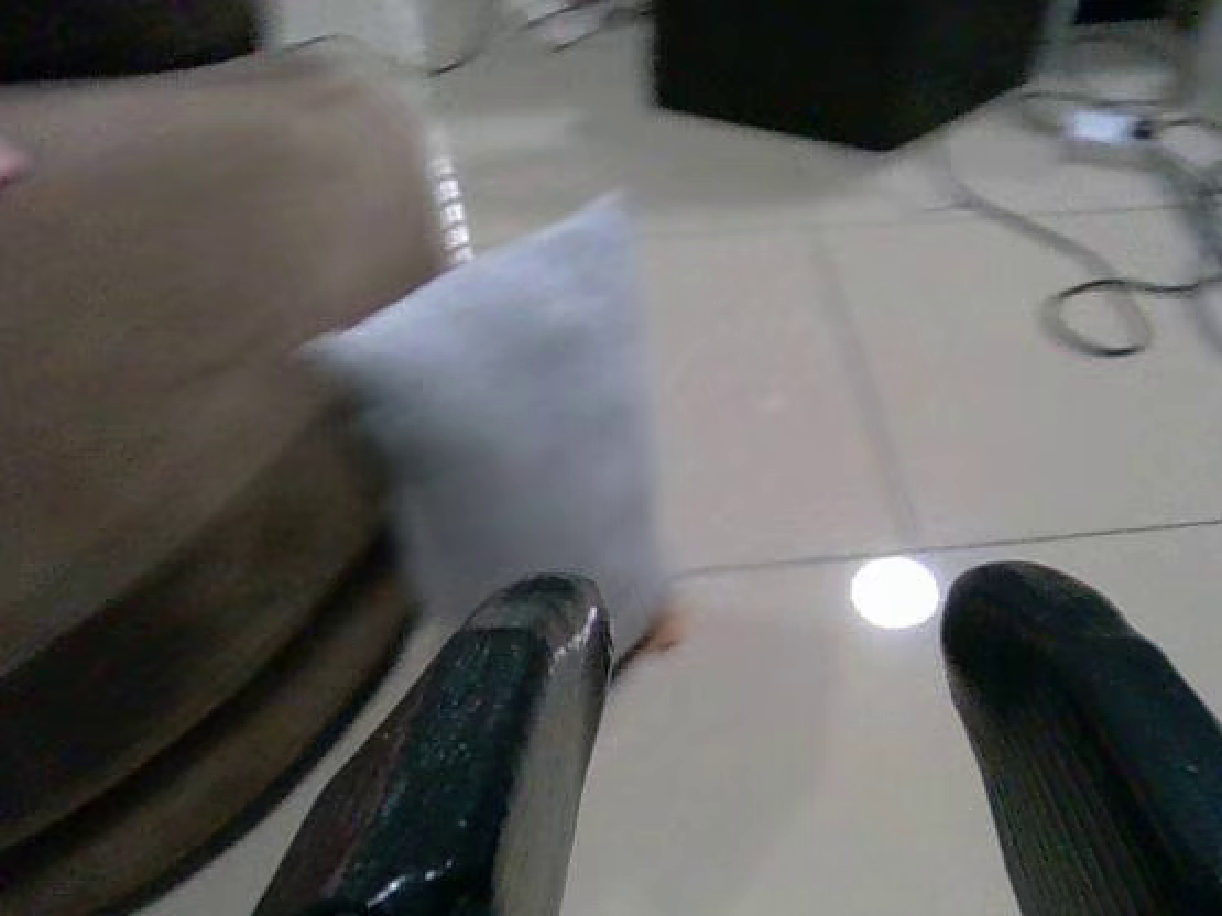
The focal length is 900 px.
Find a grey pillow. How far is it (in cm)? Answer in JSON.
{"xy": [496, 384], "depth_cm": 58.0}
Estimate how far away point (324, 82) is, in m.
0.781
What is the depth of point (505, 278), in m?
0.605
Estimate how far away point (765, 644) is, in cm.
85.9
